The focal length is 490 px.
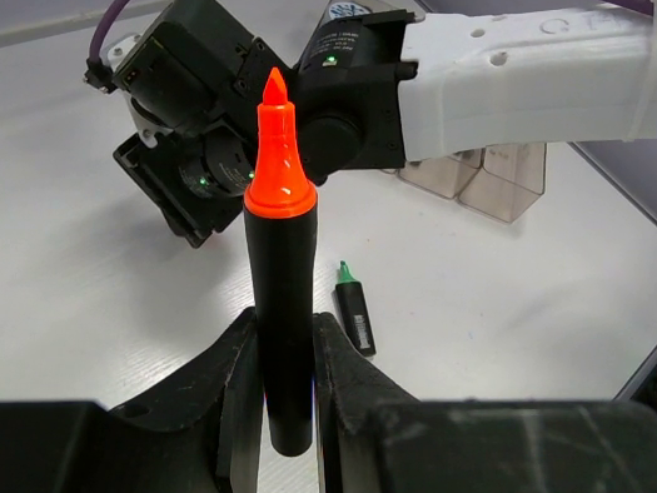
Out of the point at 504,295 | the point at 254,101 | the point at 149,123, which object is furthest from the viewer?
the point at 504,295

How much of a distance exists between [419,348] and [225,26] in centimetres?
33.6

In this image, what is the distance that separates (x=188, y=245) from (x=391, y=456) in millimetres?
459

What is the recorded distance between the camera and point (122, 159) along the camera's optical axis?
359 mm

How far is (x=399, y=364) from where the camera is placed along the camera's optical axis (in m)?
0.47

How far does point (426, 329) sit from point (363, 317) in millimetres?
72

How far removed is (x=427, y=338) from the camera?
490 mm

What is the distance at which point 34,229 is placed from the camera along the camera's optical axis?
0.43 meters

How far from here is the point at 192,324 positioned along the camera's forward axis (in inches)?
16.91

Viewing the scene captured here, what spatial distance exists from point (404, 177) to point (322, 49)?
0.34 meters

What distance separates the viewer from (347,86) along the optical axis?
0.24 meters

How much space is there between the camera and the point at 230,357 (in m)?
0.10

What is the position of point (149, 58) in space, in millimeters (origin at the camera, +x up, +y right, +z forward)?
(101, -97, 263)

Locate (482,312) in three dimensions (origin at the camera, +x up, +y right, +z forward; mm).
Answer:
(-70, 164, 525)

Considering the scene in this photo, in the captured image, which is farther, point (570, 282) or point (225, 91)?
point (570, 282)

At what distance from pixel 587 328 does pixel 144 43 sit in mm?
526

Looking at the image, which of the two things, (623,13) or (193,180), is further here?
(193,180)

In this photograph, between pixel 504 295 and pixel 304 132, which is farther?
pixel 504 295

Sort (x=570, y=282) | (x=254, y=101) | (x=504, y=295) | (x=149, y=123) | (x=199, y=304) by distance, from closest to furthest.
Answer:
(x=254, y=101)
(x=149, y=123)
(x=199, y=304)
(x=504, y=295)
(x=570, y=282)

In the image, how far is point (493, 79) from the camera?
237mm

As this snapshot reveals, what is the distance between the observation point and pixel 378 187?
0.58 m

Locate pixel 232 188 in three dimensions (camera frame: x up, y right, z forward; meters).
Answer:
(0.039, -0.066, 0.332)

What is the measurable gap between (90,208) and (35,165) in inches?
2.88
